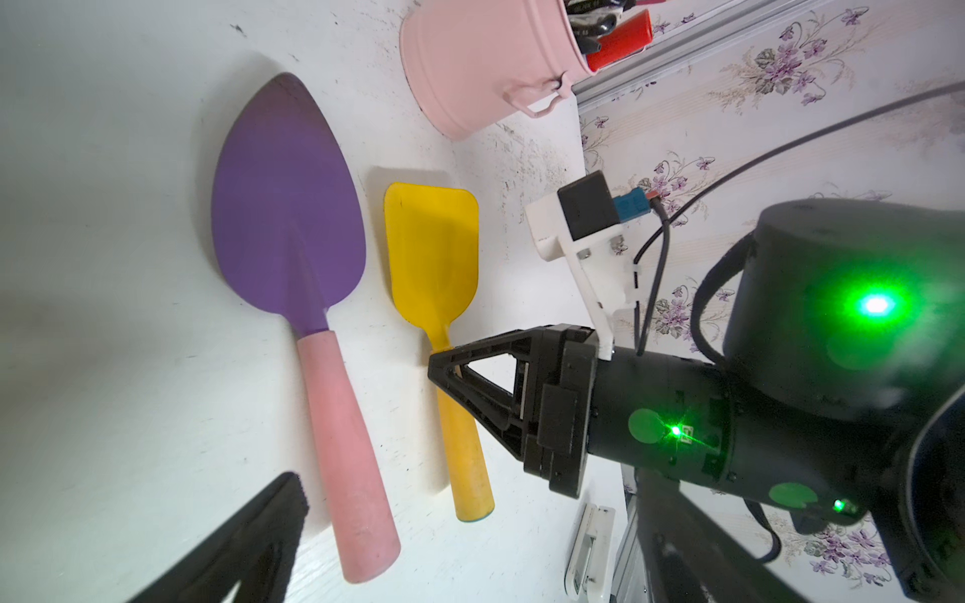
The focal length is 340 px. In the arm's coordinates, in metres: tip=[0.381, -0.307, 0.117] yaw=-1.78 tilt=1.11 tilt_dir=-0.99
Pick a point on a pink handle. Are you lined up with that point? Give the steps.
Pink handle: at (347, 458)
Spot straight below the gripper: (289, 446)
Gap right in the picture ~ 0.015 m
Gap up in the picture ~ -0.005 m
Picture right, in the arm's axes = (cos(yaw), sin(yaw)) = (cos(-1.78), sin(-1.78)) = (-0.208, -0.978)
Picture up, in the arm's axes = (-sin(yaw), cos(yaw)) = (0.978, -0.208)
Move = gap right * picture right + gap up * picture up = 0.015 * (-0.208, -0.978) + (-0.005) * (0.978, -0.208) = (-0.008, -0.014) m
Target = tip + move = (0.381, -0.307) + (-0.008, -0.014) = (0.373, -0.321) m
Distance to move = sqrt((-0.008)**2 + (-0.014)**2) = 0.016 m
Lined up (within 0.02 m)? 0.016 < 0.02, so yes
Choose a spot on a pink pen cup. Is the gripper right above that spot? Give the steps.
Pink pen cup: at (471, 69)
Spot straight below the gripper: (289, 446)
Gap right in the picture ~ 0.067 m
Gap up in the picture ~ 0.219 m
Picture right, in the arm's axes = (cos(yaw), sin(yaw)) = (cos(-1.78), sin(-1.78)) = (-0.208, -0.978)
Picture up, in the arm's axes = (-sin(yaw), cos(yaw)) = (0.978, -0.208)
Move = gap right * picture right + gap up * picture up = 0.067 * (-0.208, -0.978) + 0.219 * (0.978, -0.208) = (0.200, -0.111) m
Target = tip + move = (0.381, -0.307) + (0.200, -0.111) = (0.581, -0.418) m
Distance to move = sqrt(0.200**2 + (-0.111)**2) = 0.229 m
Lined up (within 0.02 m)? 0.229 >= 0.02, so no
